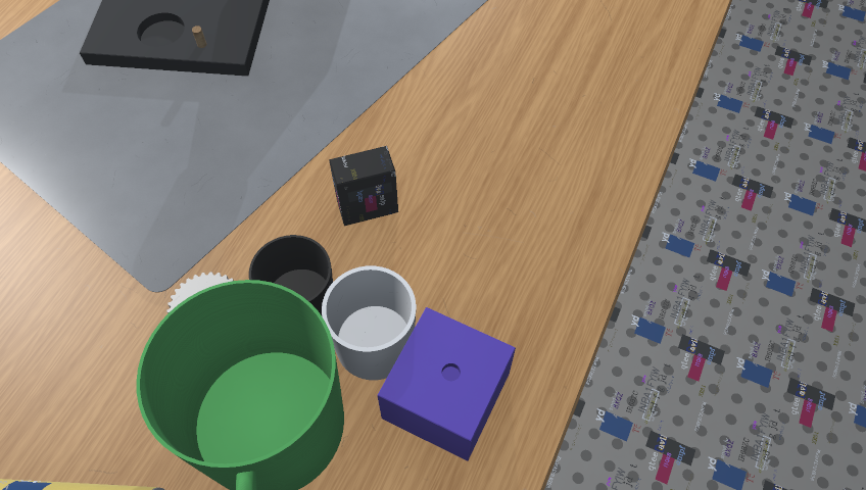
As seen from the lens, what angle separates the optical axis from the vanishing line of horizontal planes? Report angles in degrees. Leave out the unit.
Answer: 60
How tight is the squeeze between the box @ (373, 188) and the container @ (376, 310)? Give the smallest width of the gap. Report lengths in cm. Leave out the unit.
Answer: 6
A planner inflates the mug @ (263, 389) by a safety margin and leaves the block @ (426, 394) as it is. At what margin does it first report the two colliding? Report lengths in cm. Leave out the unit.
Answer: 2
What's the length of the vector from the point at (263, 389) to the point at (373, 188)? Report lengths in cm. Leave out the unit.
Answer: 15
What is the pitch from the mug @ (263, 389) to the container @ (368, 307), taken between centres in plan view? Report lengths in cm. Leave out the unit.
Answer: 8
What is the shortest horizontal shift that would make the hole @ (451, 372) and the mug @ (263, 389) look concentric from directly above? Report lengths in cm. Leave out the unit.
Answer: 11
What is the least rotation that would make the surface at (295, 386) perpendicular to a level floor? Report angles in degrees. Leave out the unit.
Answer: 90
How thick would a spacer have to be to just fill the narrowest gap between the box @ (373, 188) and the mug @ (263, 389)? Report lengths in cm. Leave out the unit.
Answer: 10
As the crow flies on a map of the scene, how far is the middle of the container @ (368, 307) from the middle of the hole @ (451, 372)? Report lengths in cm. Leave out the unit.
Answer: 6
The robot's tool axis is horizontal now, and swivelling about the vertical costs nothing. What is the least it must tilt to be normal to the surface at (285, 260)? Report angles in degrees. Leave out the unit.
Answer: 6
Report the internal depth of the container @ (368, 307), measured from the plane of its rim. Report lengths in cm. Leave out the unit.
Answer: 5
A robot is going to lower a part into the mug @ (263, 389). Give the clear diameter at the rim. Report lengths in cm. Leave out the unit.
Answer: 10
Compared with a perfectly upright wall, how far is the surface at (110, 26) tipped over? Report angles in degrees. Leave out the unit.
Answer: 90
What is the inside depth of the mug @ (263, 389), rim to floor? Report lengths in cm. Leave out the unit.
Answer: 9
